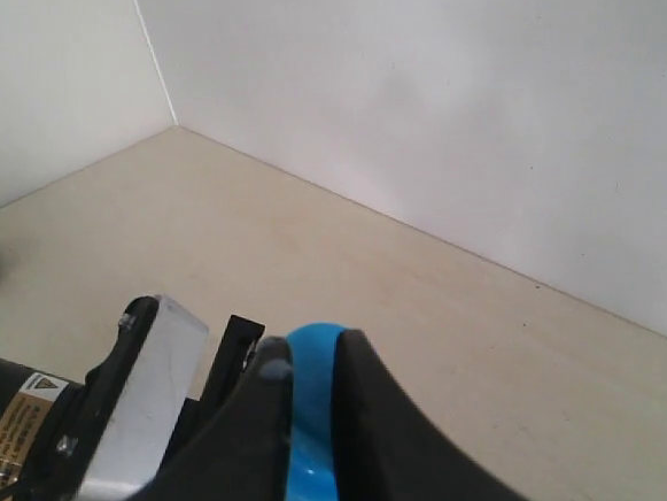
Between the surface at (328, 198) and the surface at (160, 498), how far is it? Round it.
Best guess: 0.54 m.
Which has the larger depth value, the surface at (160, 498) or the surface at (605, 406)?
Farther: the surface at (605, 406)
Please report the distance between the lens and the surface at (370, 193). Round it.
Maybe 0.59 m.
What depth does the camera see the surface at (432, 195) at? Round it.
About 0.53 m from the camera.
